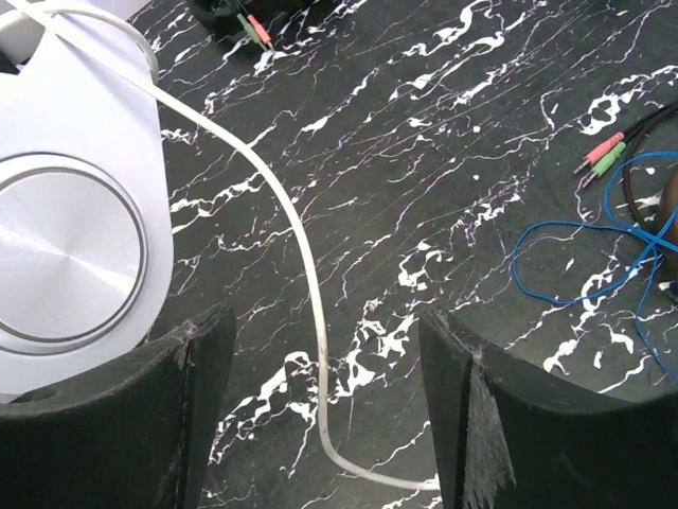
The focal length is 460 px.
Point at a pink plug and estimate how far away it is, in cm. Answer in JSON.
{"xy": [604, 147], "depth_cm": 34.9}
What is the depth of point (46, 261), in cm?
11.0
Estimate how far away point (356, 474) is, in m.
0.318
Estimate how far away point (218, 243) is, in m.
0.435
